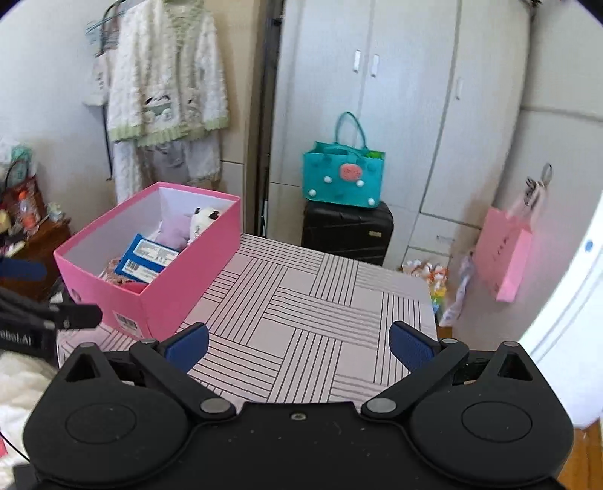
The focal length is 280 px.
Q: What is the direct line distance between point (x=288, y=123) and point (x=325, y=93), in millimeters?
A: 200 mm.
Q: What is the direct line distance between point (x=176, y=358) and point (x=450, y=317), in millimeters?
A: 1437 mm.
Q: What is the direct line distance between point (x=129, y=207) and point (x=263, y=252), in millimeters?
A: 281 mm.
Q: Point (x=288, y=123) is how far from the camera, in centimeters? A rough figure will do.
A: 108 cm.
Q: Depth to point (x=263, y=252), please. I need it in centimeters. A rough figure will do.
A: 55 cm.
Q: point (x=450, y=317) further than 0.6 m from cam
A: Yep.
